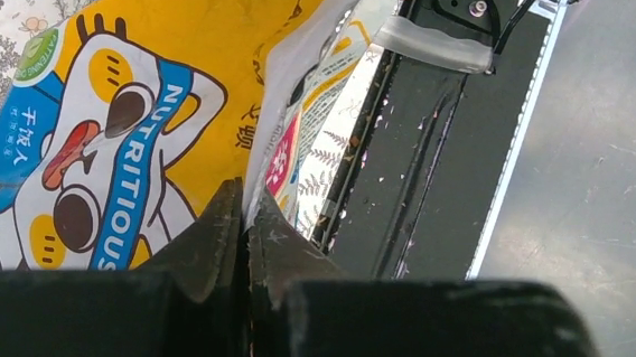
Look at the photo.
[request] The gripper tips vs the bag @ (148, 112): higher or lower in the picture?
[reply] lower
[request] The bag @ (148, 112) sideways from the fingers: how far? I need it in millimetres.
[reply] 38 millimetres to the left
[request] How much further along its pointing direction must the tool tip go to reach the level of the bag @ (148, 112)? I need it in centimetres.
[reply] 4.4 centimetres
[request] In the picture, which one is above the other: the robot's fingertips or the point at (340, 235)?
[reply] the robot's fingertips
